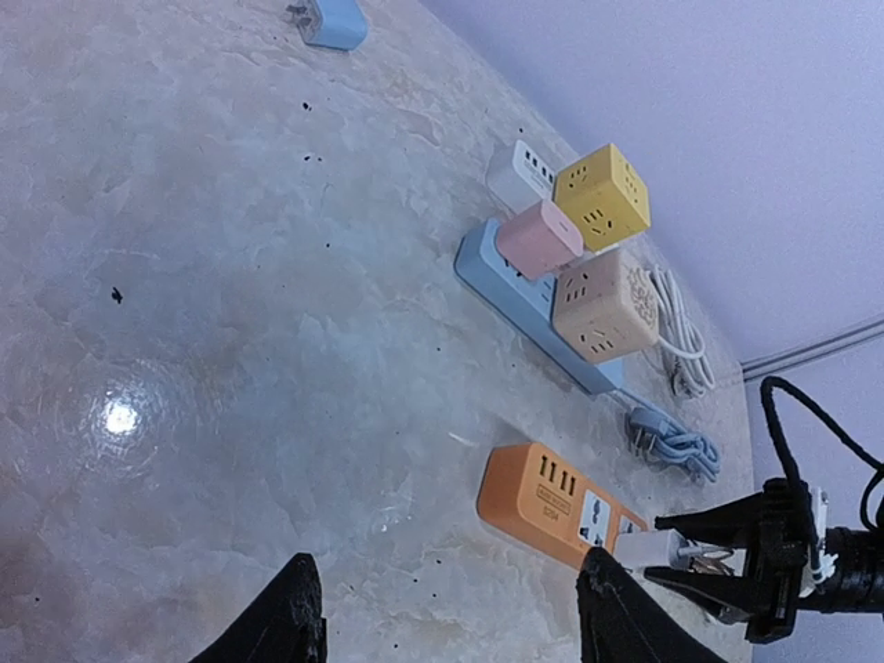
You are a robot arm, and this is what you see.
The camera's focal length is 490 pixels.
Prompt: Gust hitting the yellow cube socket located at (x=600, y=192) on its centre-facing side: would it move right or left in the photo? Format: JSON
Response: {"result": "right"}

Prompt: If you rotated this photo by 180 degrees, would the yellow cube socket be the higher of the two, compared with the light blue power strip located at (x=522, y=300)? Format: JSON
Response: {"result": "no"}

